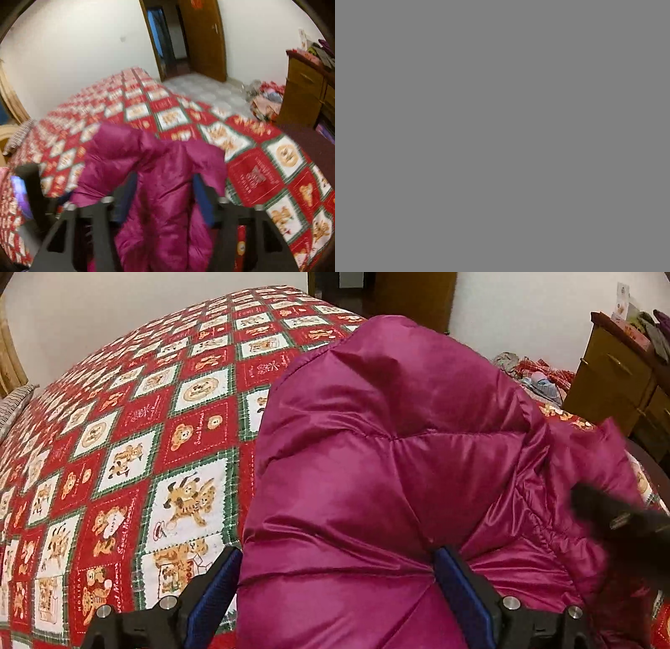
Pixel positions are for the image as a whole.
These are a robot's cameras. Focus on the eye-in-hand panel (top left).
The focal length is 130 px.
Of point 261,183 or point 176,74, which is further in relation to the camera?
point 176,74

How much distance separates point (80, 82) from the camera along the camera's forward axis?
4.931ft

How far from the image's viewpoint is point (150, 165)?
20.4cm

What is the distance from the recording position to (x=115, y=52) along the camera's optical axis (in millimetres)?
1489

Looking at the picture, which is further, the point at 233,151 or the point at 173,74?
the point at 173,74

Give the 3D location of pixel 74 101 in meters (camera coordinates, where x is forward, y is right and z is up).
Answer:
(0.884, -0.787, 0.372)

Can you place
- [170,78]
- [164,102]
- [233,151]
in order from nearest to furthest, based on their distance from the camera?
[233,151], [164,102], [170,78]

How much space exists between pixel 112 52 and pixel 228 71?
1.812 metres

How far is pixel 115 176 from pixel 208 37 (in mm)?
2260

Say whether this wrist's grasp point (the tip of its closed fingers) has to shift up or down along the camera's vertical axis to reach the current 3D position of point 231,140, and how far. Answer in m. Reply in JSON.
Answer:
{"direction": "up", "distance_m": 0.044}

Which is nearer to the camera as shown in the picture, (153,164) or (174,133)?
(153,164)

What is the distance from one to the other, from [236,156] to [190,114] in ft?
0.594

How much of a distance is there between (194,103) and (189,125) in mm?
109

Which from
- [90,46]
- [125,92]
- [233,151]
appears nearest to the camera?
[233,151]

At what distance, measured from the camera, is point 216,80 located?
1.924 metres

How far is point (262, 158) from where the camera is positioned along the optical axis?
0.664ft

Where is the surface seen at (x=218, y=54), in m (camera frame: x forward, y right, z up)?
(1.504, 0.829, 1.381)

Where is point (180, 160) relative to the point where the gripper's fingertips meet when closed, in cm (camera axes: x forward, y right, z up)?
(5.9, 2.2, 1.1)

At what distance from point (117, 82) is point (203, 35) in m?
1.775

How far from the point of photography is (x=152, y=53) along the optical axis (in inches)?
66.83

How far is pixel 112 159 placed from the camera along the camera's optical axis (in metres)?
0.207

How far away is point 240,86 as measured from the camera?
5.039 feet

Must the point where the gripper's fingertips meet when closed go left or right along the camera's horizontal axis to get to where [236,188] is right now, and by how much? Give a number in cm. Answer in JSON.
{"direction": "right", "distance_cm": 12.4}

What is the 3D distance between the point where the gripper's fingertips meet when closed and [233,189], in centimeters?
14.0

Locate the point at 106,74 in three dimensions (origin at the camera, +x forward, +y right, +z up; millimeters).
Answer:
(1639, -886, 1063)

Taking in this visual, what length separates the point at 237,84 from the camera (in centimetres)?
159.0

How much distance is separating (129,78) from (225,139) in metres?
0.803
